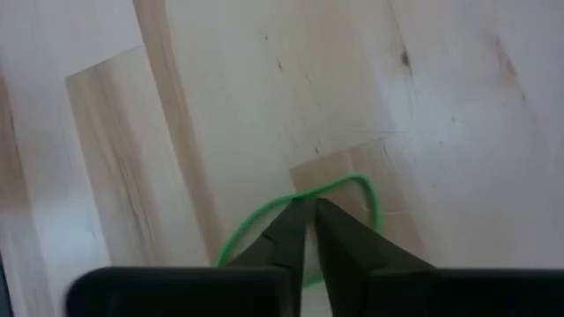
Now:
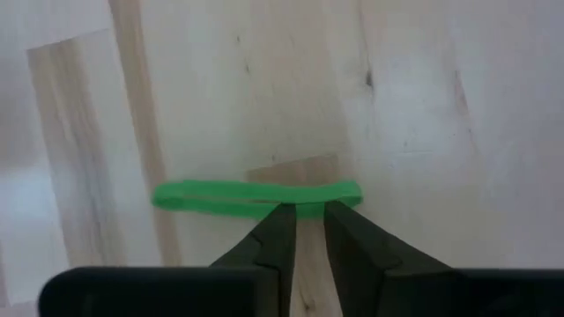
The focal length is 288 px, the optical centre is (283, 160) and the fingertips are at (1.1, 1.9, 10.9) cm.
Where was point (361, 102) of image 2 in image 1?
[400, 82]
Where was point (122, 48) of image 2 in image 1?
[155, 62]
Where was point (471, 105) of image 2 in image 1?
[519, 70]
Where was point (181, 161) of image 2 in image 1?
[220, 167]
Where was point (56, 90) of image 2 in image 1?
[94, 112]
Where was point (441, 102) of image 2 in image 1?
[486, 71]
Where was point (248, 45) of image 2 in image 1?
[276, 43]
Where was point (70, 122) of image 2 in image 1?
[110, 145]
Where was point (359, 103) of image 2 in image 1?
[398, 83]
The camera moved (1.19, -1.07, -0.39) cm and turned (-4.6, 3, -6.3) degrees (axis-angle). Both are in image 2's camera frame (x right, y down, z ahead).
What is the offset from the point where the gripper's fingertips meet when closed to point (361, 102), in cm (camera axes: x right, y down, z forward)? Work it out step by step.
In image 1: (400, 82)
Lens distortion: small
With the camera's turn undone = (400, 82) rotated by (4.6, -3, 6.3) degrees = (394, 71)
Disparity in x = 394 - 361 = 33 px
Pixels from centre = 394 - 283 = 111 px
Depth = (focal length × move right - pixels from centre × move ahead) / disparity = (288 × 1.19 - 111 × (-0.39)) / 33 = (342.72 - (-43.29)) / 33 = 386.01 / 33 = 11.7 cm
Right of the camera = (x - centre x) × depth / focal length = (361 - 283) × 11.7 / 288 = 3.2 cm
Down from the camera = (y - centre y) × depth / focal length = (102 - 160) × 11.7 / 288 = -2.4 cm
From the fingertips = (right, down, depth) - fingertips = (3.2, -2.4, 11.7) - (1.1, 1.9, 10.9) = (2.1, -4.3, 0.8) cm
Between the fingers? no
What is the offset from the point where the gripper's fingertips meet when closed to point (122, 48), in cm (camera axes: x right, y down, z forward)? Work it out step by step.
In image 1: (155, 62)
Lens distortion: small
With the camera's turn undone = (155, 62) rotated by (4.6, -3, 6.3) degrees = (145, 17)
Disparity in y = 17 - 48 = -31 px
Pixels from centre = 17 - 160 = -143 px
Depth = (focal length × move down - pixels from centre × move ahead) / disparity = (288 × (-1.07) - (-143) × (-0.39)) / (-31) = (-308.16 - 55.77) / (-31) = -363.93 / (-31) = 11.7 cm
Right of the camera = (x - centre x) × depth / focal length = (122 - 283) × 11.7 / 288 = -6.5 cm
Down from the camera = (y - centre y) × depth / focal length = (48 - 160) × 11.7 / 288 = -4.5 cm
From the fingertips = (right, down, depth) - fingertips = (-6.5, -4.5, 11.7) - (1.1, 1.9, 10.9) = (-7.6, -6.4, 0.8) cm
Between the fingers? no
